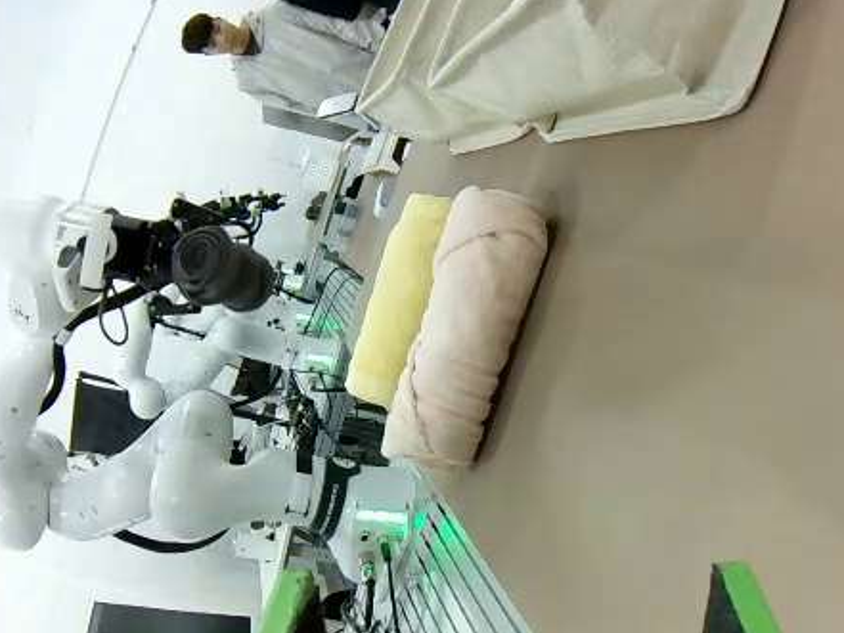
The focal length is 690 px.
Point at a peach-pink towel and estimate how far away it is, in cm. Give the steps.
Pixel: (469, 322)
Opposite edges: (430, 465), (509, 193)
Apparent span = sqrt((509 - 430)^2 + (465 - 193)^2) = 283 px
True span ≈ 20.9 cm
Depth = focal length * true span / apparent span = 690 * 20.9 / 283 = 51.0 cm
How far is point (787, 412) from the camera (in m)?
0.269
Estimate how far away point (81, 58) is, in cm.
368.8
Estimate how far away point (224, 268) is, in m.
0.669
